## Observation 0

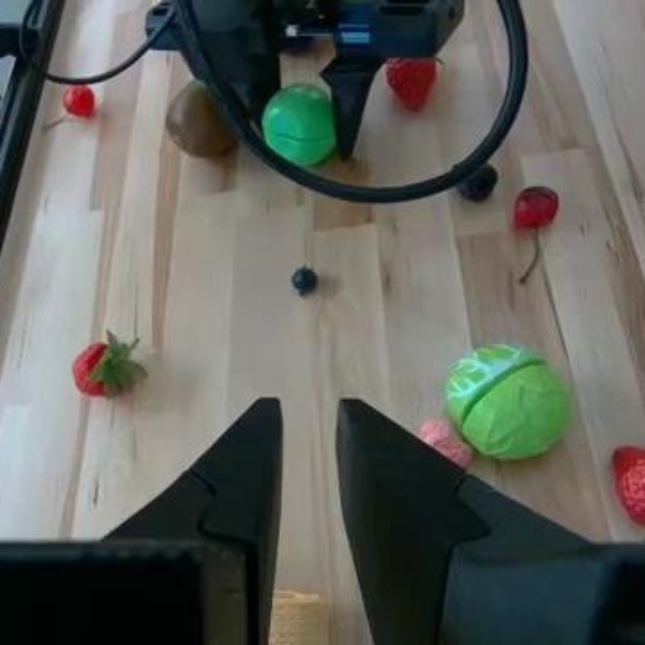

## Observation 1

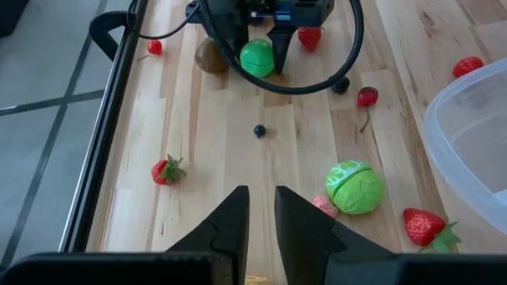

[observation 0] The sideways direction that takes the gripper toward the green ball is right.
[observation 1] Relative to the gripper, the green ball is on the right.
